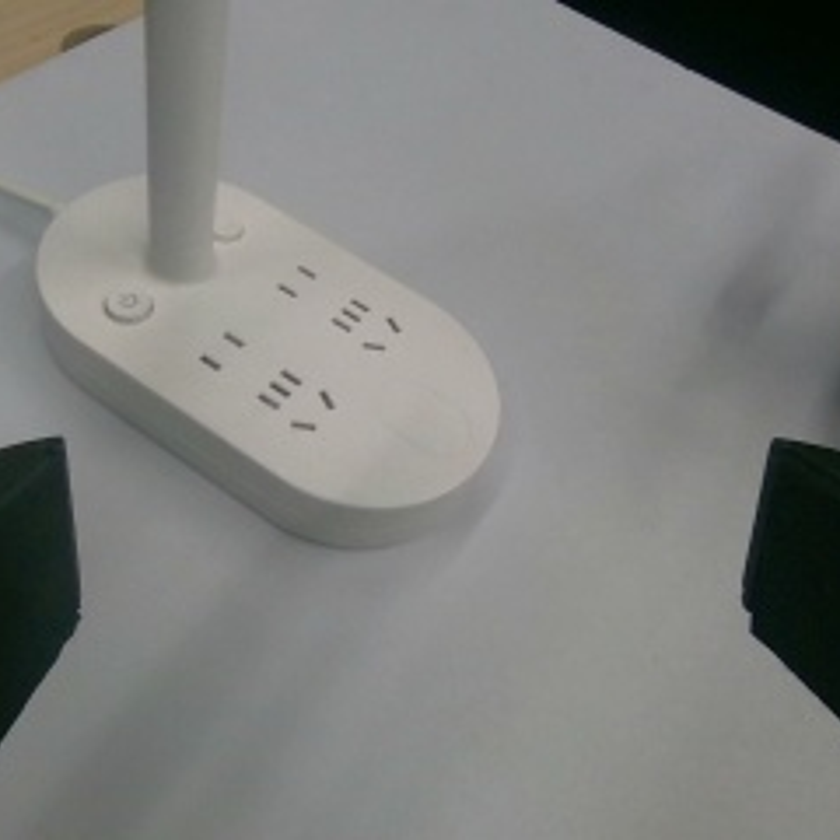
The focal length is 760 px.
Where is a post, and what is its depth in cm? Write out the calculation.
Pixel: (187, 134)
Endpoints: (148, 140), (218, 140)
Size in the image = 218 - 148 = 70 px
Actual size ≈ 2.0 cm
Distance = focal length * actual size / size in the image = 760 * 2.0 / 70 = 21.7 cm
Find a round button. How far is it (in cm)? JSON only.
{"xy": [124, 306], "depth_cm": 25.8}
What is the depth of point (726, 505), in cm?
29.9
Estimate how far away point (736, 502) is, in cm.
30.1
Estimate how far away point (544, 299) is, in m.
0.345
